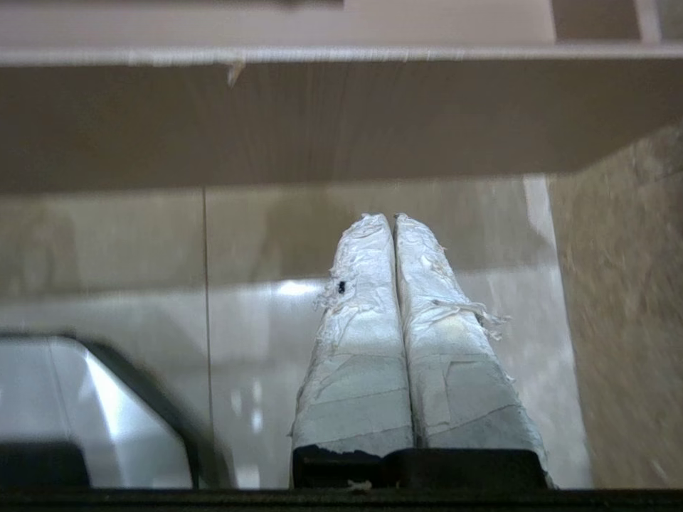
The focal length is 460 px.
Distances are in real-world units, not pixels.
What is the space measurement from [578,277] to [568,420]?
208mm

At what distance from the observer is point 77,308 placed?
24.35 inches

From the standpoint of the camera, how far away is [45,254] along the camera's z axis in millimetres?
628

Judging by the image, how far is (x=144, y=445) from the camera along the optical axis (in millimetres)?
435

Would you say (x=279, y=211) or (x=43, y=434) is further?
(x=279, y=211)

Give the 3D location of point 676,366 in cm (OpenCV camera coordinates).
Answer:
(37.6, 12.4, 50.4)

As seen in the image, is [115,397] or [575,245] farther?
[575,245]

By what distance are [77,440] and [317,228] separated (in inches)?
15.21

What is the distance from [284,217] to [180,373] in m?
0.254

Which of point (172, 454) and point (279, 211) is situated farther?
point (279, 211)

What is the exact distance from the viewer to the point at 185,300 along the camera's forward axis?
631mm

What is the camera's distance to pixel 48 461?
39.5cm

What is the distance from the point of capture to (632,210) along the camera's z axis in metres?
0.541

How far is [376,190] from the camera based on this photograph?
0.700m

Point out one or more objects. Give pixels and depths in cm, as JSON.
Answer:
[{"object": "floor tiles", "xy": [107, 249], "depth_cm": 63.5}]

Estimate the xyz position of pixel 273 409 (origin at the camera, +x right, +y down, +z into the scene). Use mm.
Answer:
(-90, 205, 617)

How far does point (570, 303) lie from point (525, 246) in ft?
0.348

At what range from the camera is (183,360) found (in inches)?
24.30
